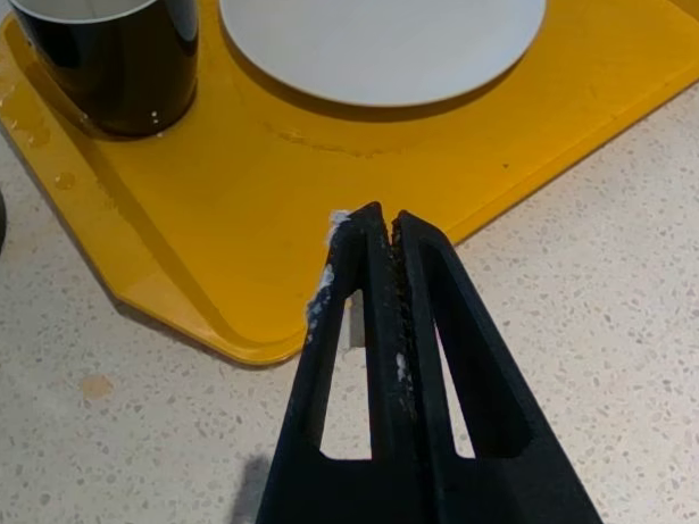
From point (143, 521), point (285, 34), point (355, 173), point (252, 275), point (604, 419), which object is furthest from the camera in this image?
point (285, 34)

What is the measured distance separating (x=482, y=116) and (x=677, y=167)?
0.366ft

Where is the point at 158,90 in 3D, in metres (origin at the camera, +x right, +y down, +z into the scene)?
(-0.102, -0.092, 0.392)

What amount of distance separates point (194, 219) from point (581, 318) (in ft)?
0.67

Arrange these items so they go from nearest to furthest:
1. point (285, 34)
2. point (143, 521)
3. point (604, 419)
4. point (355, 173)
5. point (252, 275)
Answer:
point (143, 521) → point (604, 419) → point (252, 275) → point (355, 173) → point (285, 34)

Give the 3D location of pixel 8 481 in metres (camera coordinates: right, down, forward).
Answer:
(-0.151, 0.097, 0.321)

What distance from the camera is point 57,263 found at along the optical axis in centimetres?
38.0

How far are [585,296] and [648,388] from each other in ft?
0.17

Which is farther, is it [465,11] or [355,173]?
[465,11]

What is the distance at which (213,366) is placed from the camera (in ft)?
1.16

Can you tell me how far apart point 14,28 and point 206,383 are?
0.809 ft

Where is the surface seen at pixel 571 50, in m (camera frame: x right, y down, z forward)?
(0.136, -0.131, 0.464)

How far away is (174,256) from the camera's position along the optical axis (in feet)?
1.24

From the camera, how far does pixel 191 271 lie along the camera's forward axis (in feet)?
1.24

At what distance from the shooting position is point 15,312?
36.4 cm

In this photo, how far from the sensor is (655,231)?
39.7 centimetres

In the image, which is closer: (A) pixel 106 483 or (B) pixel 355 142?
(A) pixel 106 483

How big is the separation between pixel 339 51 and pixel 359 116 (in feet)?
0.14

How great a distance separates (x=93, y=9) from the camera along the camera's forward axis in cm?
40.9

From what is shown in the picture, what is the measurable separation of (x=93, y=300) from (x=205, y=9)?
21.6 cm

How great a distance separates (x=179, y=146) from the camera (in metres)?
0.42

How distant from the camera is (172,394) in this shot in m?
0.34

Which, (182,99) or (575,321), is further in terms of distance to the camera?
(182,99)
